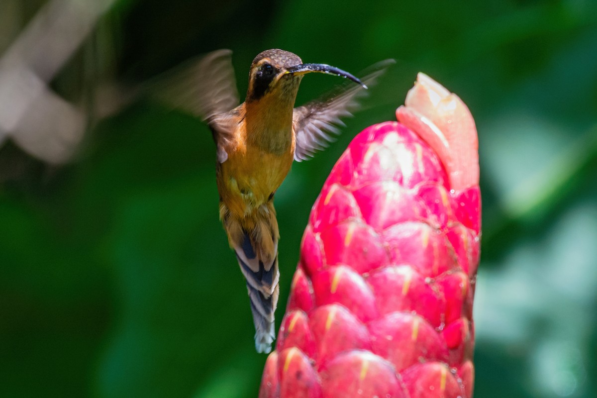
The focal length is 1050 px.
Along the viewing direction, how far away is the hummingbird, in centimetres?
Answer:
~27 cm
